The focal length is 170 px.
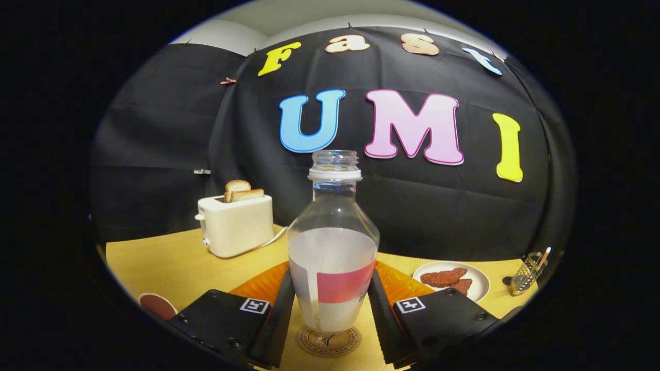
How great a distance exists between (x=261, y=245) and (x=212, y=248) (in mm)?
158

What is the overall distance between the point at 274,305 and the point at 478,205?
23.84 inches

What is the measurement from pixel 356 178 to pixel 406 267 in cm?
37.5

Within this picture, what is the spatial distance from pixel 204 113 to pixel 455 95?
131.3 cm

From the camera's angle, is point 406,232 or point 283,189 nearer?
point 406,232

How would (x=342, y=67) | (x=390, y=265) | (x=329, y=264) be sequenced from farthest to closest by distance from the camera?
(x=342, y=67), (x=390, y=265), (x=329, y=264)

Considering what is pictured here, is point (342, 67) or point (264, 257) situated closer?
point (264, 257)

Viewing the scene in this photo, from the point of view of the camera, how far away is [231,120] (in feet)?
2.68

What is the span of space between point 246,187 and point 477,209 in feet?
2.45

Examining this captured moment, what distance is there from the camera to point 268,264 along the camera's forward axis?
363 millimetres

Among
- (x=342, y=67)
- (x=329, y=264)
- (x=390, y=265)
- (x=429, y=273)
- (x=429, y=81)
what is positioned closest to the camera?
(x=329, y=264)

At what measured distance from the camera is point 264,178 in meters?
0.73

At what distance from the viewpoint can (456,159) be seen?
1.391 feet

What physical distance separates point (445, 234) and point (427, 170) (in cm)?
24.9

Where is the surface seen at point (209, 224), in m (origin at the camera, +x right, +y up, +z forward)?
(-0.302, -0.091, 0.323)

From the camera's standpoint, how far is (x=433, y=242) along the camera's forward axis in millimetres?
473

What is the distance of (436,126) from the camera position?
0.44 meters

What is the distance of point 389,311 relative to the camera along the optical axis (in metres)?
0.06

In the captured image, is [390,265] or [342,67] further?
[342,67]

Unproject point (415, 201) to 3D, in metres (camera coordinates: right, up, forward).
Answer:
(0.259, -0.034, 0.494)

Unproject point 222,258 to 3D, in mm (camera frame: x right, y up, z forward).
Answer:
(-301, -207, 350)

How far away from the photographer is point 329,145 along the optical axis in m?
0.60

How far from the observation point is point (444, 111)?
1.361 ft
